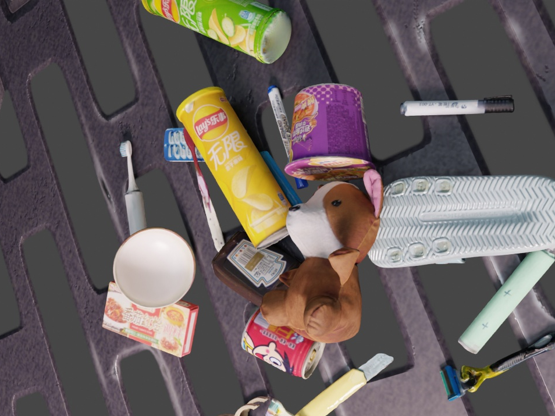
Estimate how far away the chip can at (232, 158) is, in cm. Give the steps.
Opposite edges: (194, 92), (281, 239)
Actual size across the view ~ 22.4 cm
Size in pixels = sqrt((281 - 194)**2 + (239 - 92)**2) = 171 px
Focal length ~ 530 px
Depth = focal length * actual size / size in pixels = 530 * 22.4 / 171 = 69.4 cm
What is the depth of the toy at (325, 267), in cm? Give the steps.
Opposite edges: (370, 169), (337, 342)
Actual size across the view ~ 20.2 cm
Size in pixels = sqrt((370 - 337)**2 + (342 - 169)**2) = 176 px
Depth = focal length * actual size / size in pixels = 530 * 20.2 / 176 = 60.8 cm
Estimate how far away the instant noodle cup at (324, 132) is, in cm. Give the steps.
Opposite edges: (329, 83), (329, 181)
Actual size across the view ~ 12.0 cm
Size in pixels = 181 - 83 = 98 px
Depth = focal length * actual size / size in pixels = 530 * 12.0 / 98 = 64.9 cm
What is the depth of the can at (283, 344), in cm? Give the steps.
Opposite edges: (245, 327), (317, 364)
Actual size across the view ~ 10.6 cm
Size in pixels = sqrt((317 - 245)**2 + (364 - 327)**2) = 81 px
Depth = focal length * actual size / size in pixels = 530 * 10.6 / 81 = 69.4 cm
